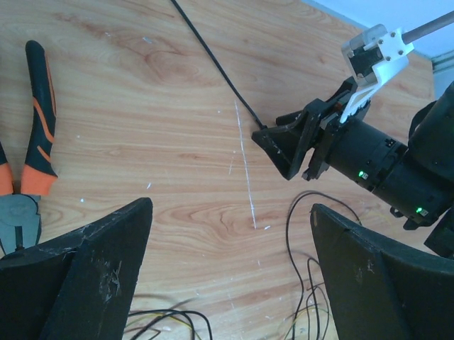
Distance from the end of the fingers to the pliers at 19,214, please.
188 millimeters.

